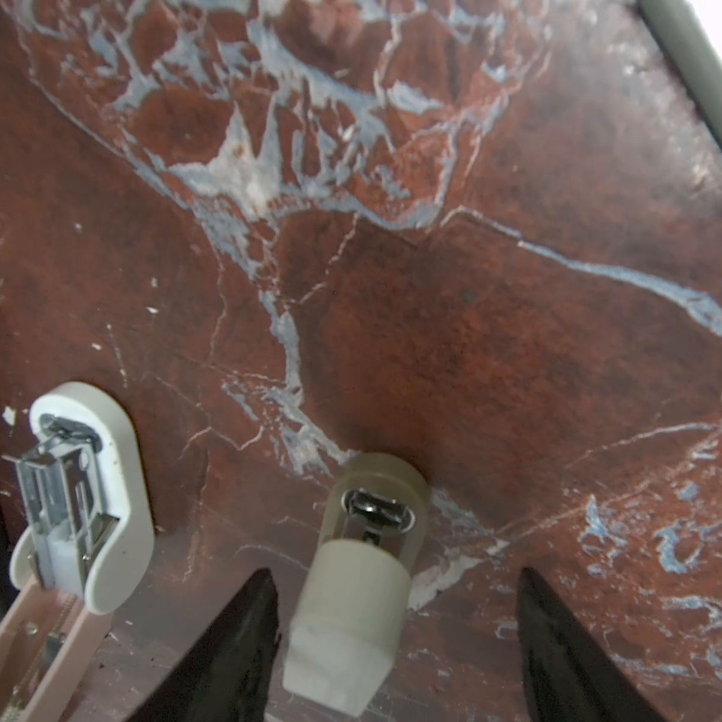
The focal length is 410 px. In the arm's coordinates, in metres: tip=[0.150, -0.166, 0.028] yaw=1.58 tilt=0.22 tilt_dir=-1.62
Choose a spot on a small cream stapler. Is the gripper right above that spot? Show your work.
Small cream stapler: at (364, 563)
Going straight down, the gripper lands at: (393, 593)
Error right in the picture ≈ -0.004 m
Error up in the picture ≈ 0.017 m
Picture right, in the arm's axes = (cos(yaw), sin(yaw)) = (cos(1.58), sin(1.58)) = (-0.009, 1.000)
Picture up, in the arm's axes = (-sin(yaw), cos(yaw)) = (-1.000, -0.009)
Move = error right · picture right + error up · picture up = -0.004 · (-0.009, 1.000) + 0.017 · (-1.000, -0.009) = (-0.017, -0.004) m
Goal = tip + move = (0.150, -0.166) + (-0.017, -0.004) = (0.133, -0.170) m
Distance to move = √((-0.017)² + (-0.004)²) = 0.017 m
Lined up (within 0.02 m)? 0.017 < 0.02, so yes
